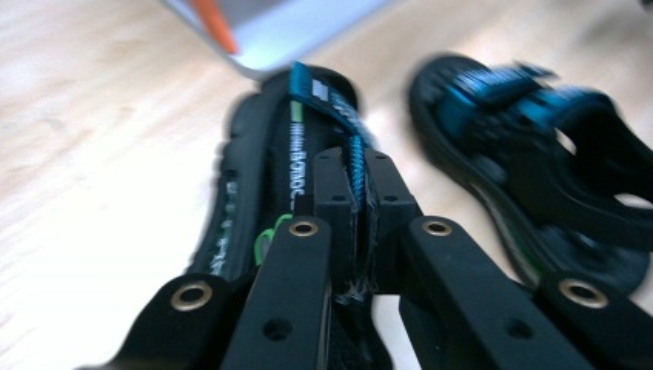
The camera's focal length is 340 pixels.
- camera range to the spot at (36, 282): 196 mm
- camera range to the spot at (430, 22): 318 mm
- camera range to the spot at (425, 211): 226 mm
- camera range to the spot at (20, 30): 291 mm
- camera range to the spot at (188, 255): 206 mm
- camera range to the spot at (148, 289): 196 mm
- camera-to-spot at (91, 322) distance: 187 mm
- true distance the spot at (36, 282) to the spot at (91, 322): 45 mm
